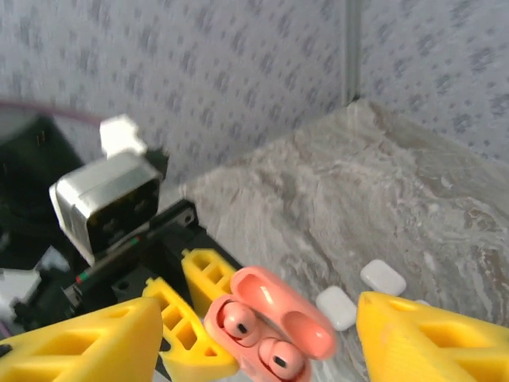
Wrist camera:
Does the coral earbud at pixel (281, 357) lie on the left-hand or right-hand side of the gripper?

right

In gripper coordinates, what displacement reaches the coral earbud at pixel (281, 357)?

right 1.1 centimeters, down 5.7 centimeters, forward 2.4 centimeters

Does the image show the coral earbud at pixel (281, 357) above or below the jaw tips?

below

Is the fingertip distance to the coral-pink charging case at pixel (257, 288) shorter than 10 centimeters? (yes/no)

yes

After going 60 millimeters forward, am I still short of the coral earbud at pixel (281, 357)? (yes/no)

no

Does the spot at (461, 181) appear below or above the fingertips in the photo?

above

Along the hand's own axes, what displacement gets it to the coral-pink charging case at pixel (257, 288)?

left 0.1 centimeters, down 3.8 centimeters, forward 4.8 centimeters

